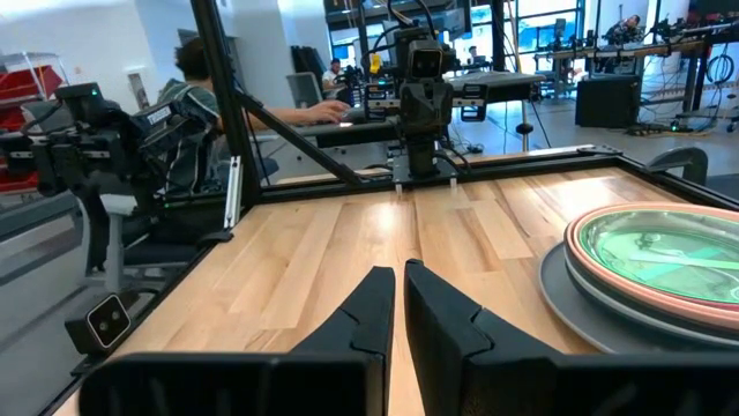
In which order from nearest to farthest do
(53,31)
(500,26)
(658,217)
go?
(658,217) < (500,26) < (53,31)

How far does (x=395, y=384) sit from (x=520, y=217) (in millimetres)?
348

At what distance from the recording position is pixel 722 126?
137.23 inches

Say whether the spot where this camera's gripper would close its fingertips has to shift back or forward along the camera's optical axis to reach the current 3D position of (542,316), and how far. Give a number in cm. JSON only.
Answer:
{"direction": "forward", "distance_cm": 23.6}

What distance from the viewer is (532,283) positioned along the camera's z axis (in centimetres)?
39.4

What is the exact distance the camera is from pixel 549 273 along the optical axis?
1.268ft

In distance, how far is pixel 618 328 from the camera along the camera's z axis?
0.993ft

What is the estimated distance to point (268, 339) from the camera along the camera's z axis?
370mm

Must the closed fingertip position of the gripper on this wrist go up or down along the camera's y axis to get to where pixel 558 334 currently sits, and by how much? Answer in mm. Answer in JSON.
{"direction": "down", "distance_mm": 89}

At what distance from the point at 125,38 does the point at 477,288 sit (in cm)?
480.5

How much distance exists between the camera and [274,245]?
58.0 cm

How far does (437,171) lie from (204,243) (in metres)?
0.445

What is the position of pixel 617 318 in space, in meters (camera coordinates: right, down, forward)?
(0.210, 0.091, 0.311)

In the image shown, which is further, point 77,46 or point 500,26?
point 77,46

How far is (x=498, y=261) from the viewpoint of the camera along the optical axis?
1.460ft

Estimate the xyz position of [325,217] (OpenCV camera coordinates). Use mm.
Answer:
(-73, 14, 658)

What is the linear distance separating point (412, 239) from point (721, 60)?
15.586 ft

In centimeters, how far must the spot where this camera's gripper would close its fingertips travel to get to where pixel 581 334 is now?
25.8

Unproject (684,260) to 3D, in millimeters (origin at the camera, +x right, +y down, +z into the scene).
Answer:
(272, 43, 319)

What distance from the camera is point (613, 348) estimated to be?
28.2cm

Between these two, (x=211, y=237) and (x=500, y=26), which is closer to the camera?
(x=211, y=237)

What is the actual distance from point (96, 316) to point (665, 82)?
5283 millimetres

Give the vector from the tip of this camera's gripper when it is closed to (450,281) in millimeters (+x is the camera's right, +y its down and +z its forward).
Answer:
(84, 61, 311)

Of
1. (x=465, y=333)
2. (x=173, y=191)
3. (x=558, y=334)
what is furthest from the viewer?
(x=173, y=191)

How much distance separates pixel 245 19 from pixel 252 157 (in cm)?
495.2

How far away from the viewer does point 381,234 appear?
0.565 meters
